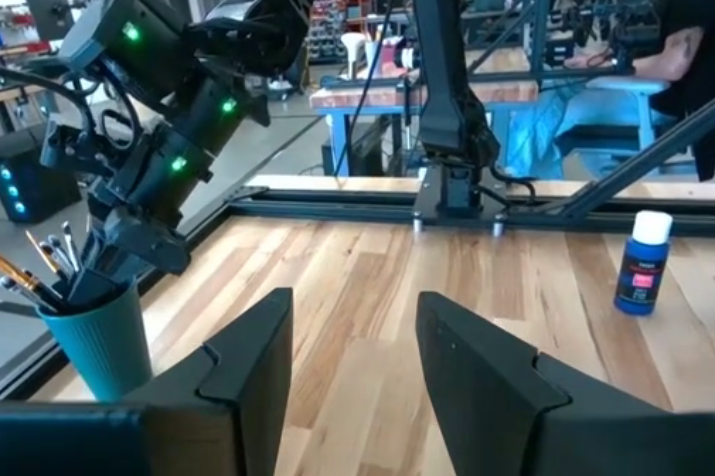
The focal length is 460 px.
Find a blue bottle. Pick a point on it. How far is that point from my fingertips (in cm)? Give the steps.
Where the fingertips would meet: at (358, 319), depth ≈ 11.0 cm
Blue bottle: at (644, 258), depth ≈ 41.8 cm
Forward = object depth - fingertip depth = 41.8 - 11.0 = 30.8 cm
Right of the fingertips ≈ 29.2 cm
Down from the fingertips ≈ -0.1 cm
Straight-line distance = √(forward² + right² + down²) = √(30.8² + 29.2² + (-0.1)²) = 42.4 cm
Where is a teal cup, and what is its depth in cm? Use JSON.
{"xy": [101, 335], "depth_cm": 37.6}
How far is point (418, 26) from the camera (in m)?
0.534
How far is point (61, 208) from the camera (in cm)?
327.0
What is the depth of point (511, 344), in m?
0.076
